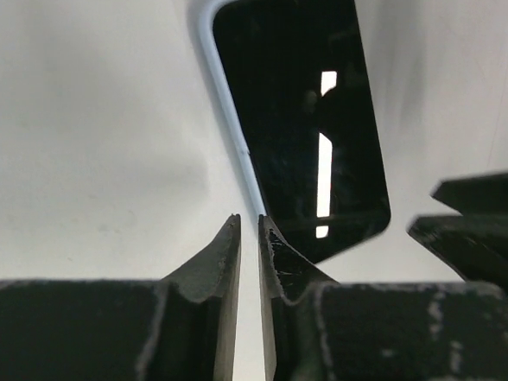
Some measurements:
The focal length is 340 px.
axial distance tip to the phone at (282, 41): 7.6 cm
L/R of the phone w.r.t. gripper: Right
